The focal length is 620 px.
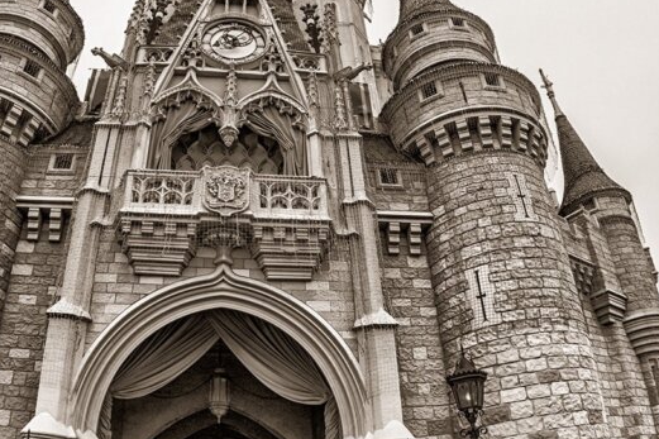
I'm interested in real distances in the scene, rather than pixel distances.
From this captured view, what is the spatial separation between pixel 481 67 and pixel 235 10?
694cm

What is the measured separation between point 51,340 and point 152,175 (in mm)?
4000

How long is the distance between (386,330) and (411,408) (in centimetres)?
188

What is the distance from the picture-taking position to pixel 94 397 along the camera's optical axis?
11.0m

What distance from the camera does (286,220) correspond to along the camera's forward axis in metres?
12.7

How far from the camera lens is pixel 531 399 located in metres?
12.4

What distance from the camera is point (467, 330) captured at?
13.4 meters

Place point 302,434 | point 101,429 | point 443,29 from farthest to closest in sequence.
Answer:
1. point 443,29
2. point 302,434
3. point 101,429

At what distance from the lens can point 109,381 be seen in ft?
36.7

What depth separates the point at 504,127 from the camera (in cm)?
1537

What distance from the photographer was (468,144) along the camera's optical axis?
1533 cm

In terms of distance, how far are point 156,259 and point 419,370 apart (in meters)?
5.92

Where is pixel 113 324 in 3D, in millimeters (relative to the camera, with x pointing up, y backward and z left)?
(-1972, -11367, 4086)

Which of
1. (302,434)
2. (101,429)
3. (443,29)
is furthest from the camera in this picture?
(443,29)

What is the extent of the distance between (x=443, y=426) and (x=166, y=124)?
9.23 m

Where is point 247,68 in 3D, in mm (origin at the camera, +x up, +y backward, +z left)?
(3874, -15766, 2142)

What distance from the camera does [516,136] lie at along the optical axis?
1550cm

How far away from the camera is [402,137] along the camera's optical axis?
1645 cm

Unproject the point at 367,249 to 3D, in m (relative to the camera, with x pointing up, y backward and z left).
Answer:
(-0.63, -13.10, -0.76)

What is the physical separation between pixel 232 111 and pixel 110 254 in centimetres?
457

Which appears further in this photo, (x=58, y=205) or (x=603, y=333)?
(x=603, y=333)

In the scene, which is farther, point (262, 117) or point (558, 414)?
point (262, 117)

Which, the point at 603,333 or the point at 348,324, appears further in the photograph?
the point at 603,333
